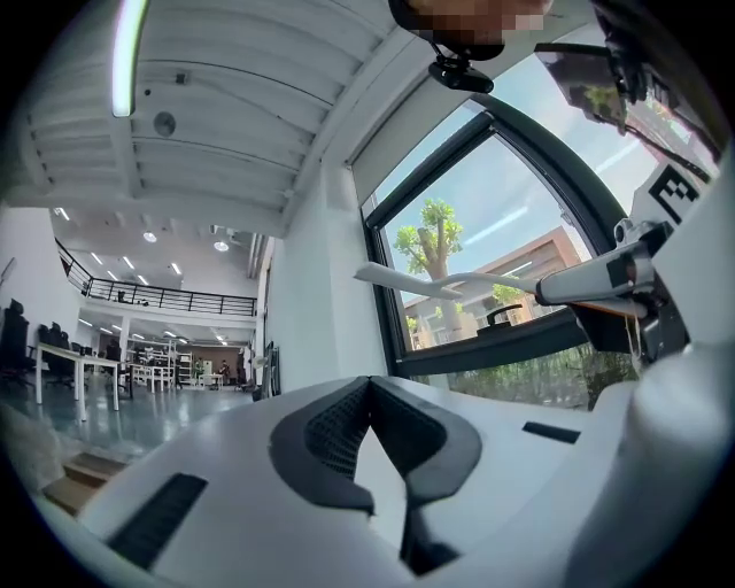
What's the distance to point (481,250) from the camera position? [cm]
60.5
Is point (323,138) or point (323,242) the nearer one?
point (323,242)
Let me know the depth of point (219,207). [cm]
147.3
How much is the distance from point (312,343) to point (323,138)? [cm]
154.5
